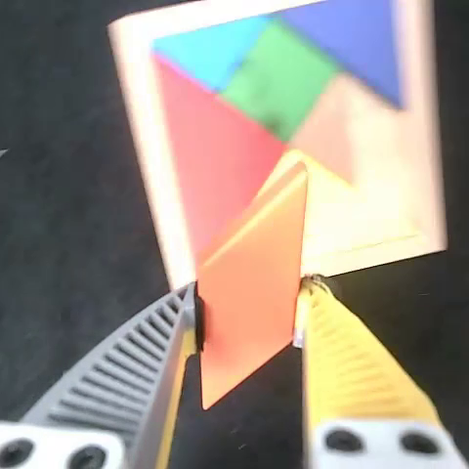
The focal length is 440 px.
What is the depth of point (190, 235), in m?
0.192
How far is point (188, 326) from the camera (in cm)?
11.5
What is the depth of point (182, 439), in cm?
21.5
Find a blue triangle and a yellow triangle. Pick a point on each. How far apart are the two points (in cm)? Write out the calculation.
Blue triangle: pixel (208, 53), depth ≈ 17.6 cm
Yellow triangle: pixel (343, 222), depth ≈ 19.2 cm
Difference across the image ≈ 8.8 cm
Depth difference = 19.2 - 17.6 = 1.6 cm
Straight-line distance = sqrt(difference across the image^2 + depth difference^2) = sqrt(8.8^2 + 1.6^2) = 8.9 cm
